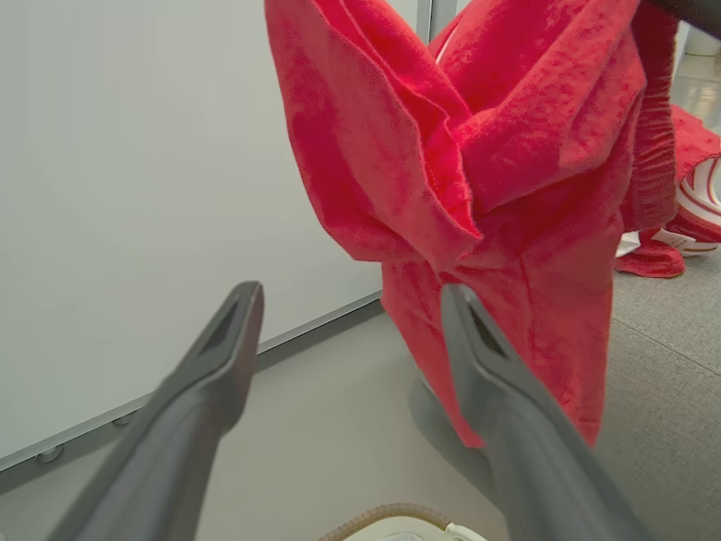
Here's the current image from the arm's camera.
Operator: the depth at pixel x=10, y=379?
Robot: 52.1 cm
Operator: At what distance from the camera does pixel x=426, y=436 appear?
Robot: 69.3 cm
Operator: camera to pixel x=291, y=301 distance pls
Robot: 76.5 cm
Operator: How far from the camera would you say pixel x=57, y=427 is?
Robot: 58.6 cm
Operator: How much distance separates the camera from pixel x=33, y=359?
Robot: 52.9 cm
